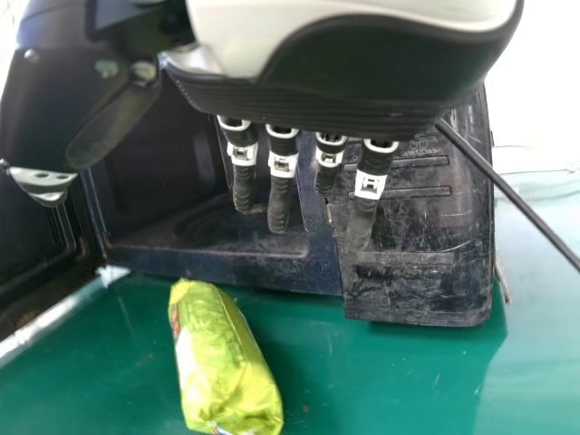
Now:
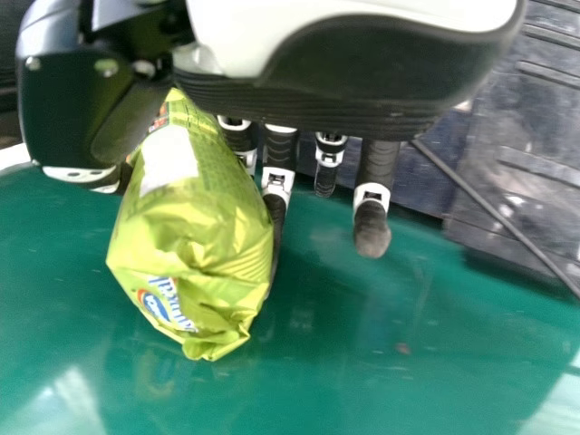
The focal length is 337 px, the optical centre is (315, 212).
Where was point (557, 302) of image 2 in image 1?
[441, 342]
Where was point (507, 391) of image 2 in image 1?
[375, 424]
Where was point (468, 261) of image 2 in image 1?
[371, 327]
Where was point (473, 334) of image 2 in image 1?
[359, 388]
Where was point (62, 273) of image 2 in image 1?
[105, 405]
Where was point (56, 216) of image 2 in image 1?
[87, 365]
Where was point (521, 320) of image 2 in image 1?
[402, 368]
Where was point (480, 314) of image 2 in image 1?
[369, 371]
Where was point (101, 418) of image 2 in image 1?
out of view
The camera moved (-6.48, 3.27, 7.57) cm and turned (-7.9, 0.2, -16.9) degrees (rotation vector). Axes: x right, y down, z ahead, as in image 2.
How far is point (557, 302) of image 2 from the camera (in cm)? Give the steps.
Match in image 1: (441, 342)
Lens distortion: too large to triangulate
Estimated depth ≈ 14.3 cm
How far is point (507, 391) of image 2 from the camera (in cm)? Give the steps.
Match in image 1: (375, 424)
Lens distortion: too large to triangulate
Estimated depth ≈ 9.5 cm
